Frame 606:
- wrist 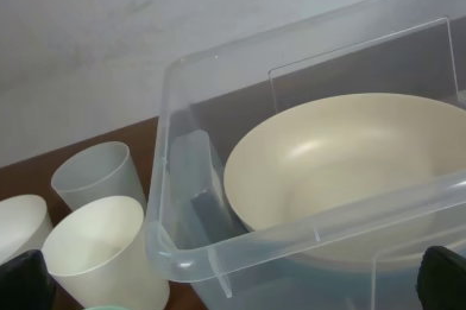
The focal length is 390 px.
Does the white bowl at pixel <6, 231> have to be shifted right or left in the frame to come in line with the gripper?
Right
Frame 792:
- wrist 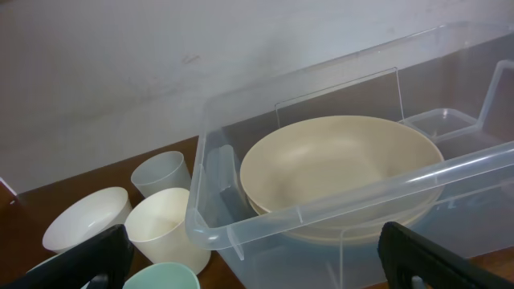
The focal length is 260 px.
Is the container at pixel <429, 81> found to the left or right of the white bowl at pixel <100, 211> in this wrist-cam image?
Right
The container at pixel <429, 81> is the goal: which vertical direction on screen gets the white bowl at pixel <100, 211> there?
Up
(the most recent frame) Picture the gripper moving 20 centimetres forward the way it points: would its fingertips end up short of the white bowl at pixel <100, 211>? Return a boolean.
True
